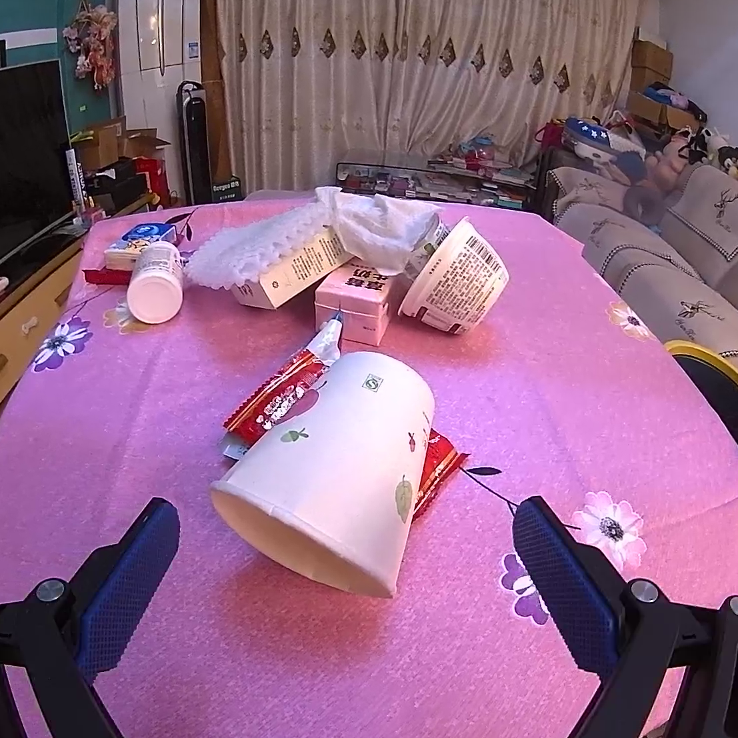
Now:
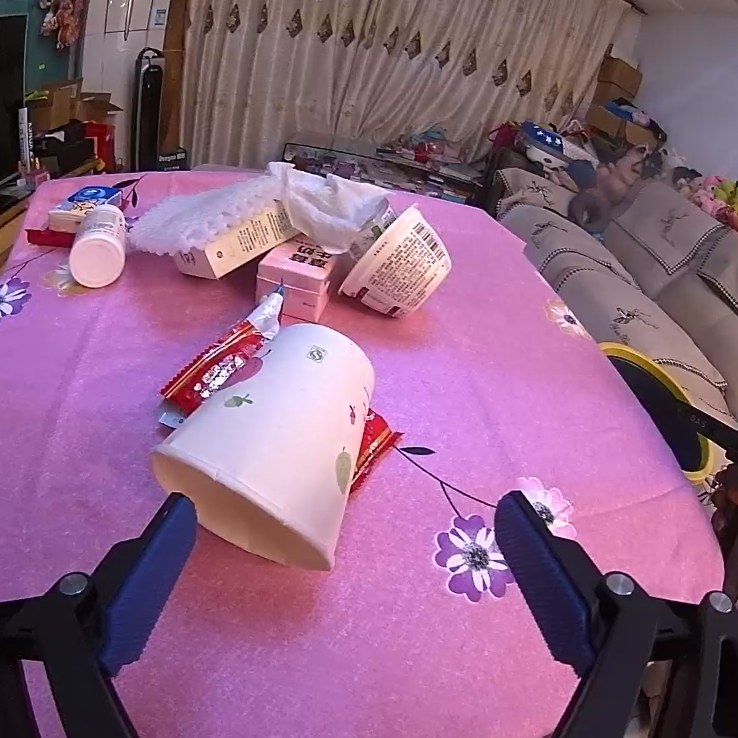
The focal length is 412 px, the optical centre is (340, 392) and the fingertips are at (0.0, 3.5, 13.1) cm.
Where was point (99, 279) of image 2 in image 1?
[158, 315]
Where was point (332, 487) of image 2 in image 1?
[391, 516]
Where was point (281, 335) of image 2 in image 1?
[338, 363]
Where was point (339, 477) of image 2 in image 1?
[399, 506]
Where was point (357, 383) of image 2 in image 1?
[415, 409]
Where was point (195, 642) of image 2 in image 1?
[257, 668]
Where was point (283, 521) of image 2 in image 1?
[338, 553]
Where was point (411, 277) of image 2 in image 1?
[468, 293]
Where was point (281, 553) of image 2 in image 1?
[344, 581]
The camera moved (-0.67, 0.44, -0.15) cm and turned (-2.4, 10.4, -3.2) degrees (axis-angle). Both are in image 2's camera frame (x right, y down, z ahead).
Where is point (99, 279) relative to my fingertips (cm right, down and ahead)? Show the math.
Same point in image 1: (158, 315)
Lens distortion: too large to triangulate
Depth by eye ~ 27.3 cm
Right of the camera ~ -18.9 cm
Down from the camera ~ -8.9 cm
From the fingertips = (right, down, depth) - fingertips = (-18.9, -8.9, 27.3) - (0.0, 3.5, 13.1) = (-18.9, -12.4, 14.2) cm
Would closing now pinch that exact spot? no
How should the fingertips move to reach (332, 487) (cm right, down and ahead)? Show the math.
Same point in image 1: (391, 516)
Lens distortion: too large to triangulate
Depth by eye ~ 14.9 cm
Right of the camera = (x - centre x) * depth / focal length = (332 - 340) * 14.9 / 412 = -0.3 cm
Down from the camera = (y - centre y) * depth / focal length = (487 - 392) * 14.9 / 412 = 3.4 cm
From the fingertips = (right, down, depth) - fingertips = (-0.3, 3.4, 14.9) - (0.0, 3.5, 13.1) = (-0.3, -0.1, 1.8) cm
Would closing now pinch that exact spot? no
